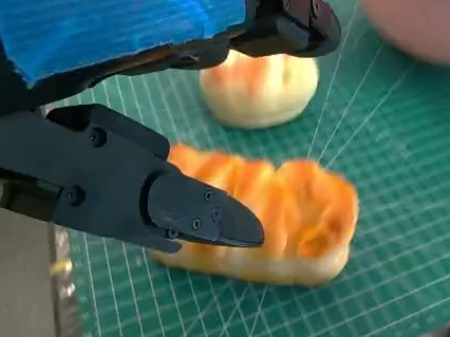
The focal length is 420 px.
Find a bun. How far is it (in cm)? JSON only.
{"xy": [259, 88], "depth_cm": 25.6}
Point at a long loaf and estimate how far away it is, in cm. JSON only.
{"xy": [272, 217], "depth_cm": 19.1}
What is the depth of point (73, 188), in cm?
8.4
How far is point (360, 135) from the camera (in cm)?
28.1
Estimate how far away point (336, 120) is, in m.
0.289
